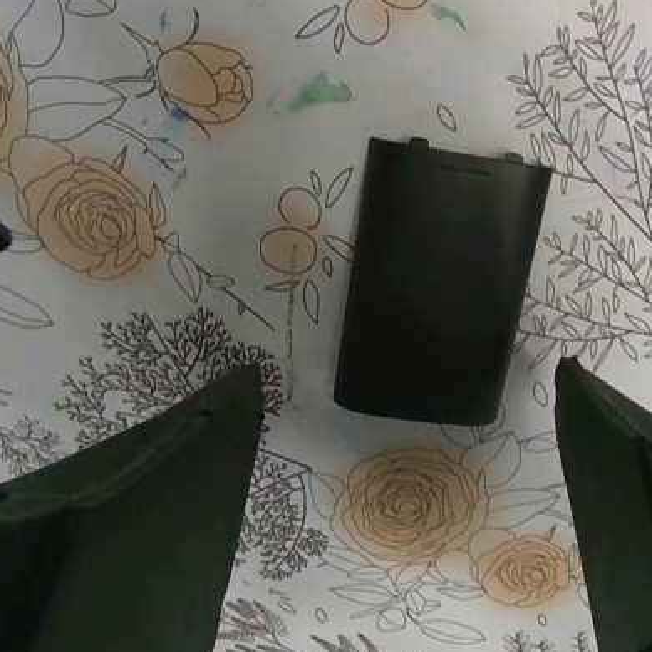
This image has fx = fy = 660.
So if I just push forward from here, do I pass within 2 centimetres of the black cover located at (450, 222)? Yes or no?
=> no
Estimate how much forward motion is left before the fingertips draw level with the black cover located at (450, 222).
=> 21 millimetres
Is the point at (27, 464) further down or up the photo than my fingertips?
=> down
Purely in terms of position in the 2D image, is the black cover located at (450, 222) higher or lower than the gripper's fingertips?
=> higher
